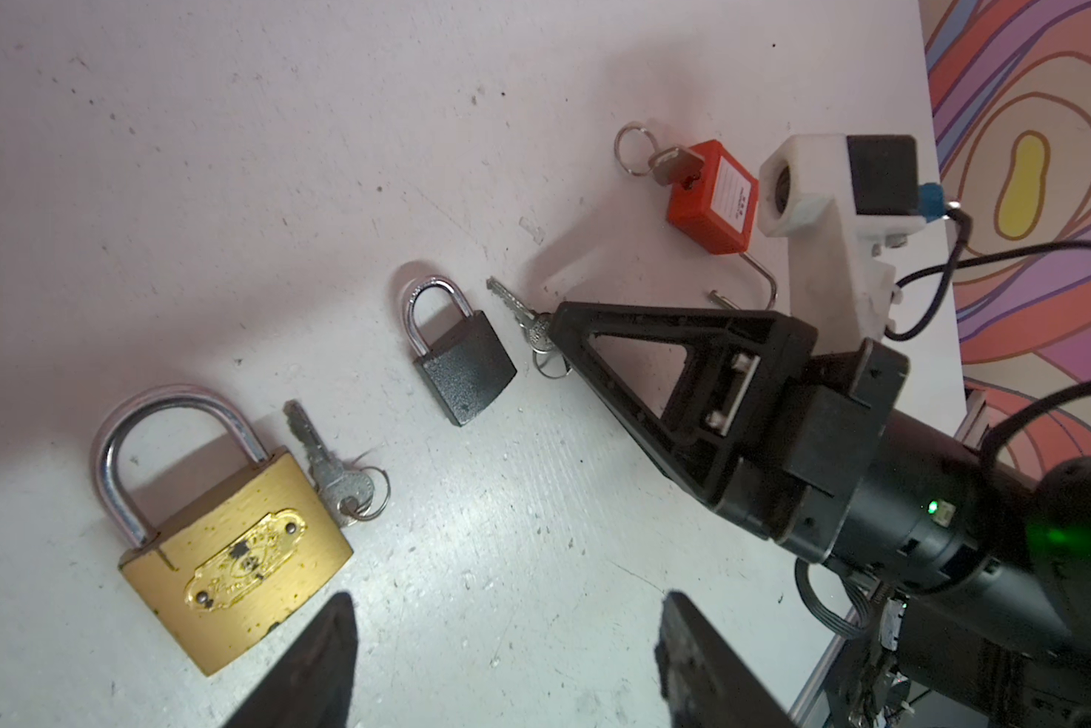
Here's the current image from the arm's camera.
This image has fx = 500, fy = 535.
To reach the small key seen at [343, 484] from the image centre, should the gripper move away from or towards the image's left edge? towards
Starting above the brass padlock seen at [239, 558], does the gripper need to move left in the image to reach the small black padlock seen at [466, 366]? no
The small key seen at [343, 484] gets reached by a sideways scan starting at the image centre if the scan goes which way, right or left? left
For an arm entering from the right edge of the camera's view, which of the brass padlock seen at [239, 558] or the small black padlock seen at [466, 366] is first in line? the small black padlock
